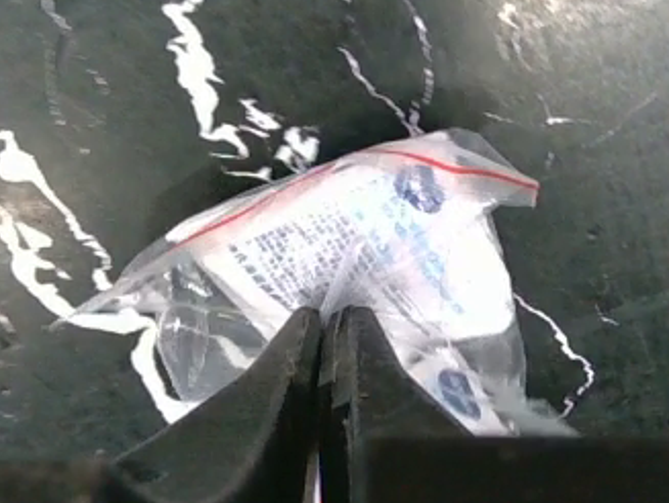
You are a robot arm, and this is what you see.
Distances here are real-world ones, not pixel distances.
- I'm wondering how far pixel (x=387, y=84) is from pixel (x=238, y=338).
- about 0.059 m
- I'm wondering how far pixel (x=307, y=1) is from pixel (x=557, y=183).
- about 0.056 m
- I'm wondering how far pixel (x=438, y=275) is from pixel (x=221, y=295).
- about 0.042 m
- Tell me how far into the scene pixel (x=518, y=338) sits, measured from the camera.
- about 0.163 m
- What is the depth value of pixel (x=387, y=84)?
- about 0.140 m
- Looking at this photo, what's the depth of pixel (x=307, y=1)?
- about 0.134 m
